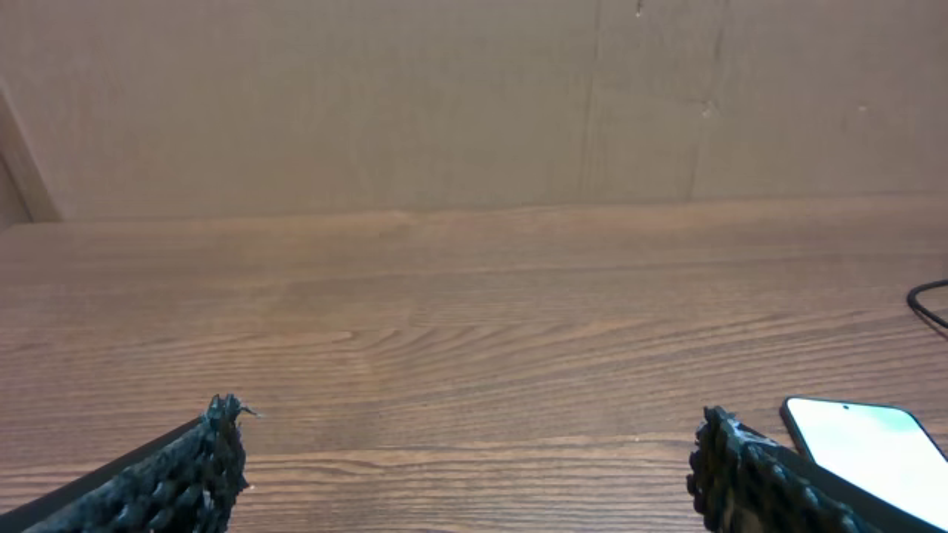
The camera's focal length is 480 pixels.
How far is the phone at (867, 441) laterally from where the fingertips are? To line the gripper up with the phone at (867, 441), it needs to move 0.236 m to the right.
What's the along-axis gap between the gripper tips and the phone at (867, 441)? The phone at (867, 441) lies ahead of the gripper tips, along the gripper axis, by 0.140 m.
